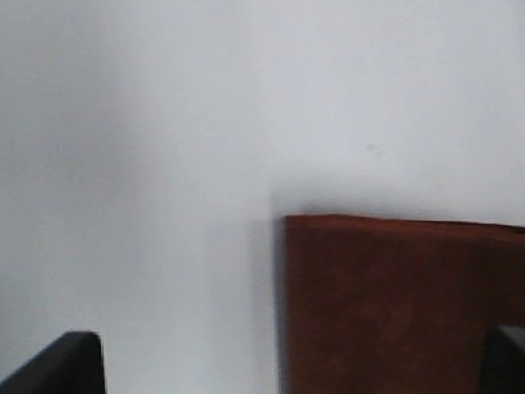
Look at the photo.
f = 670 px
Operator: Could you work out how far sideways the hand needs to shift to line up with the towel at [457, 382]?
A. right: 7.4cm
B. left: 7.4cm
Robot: A.
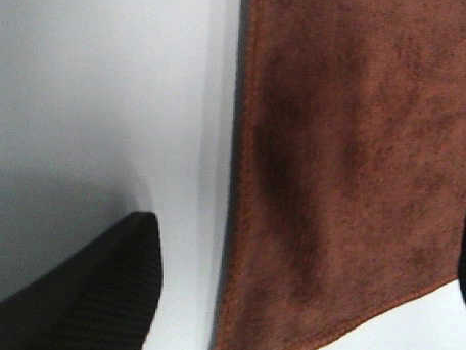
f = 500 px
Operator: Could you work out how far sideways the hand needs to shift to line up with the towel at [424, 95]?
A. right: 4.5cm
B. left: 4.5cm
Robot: A.
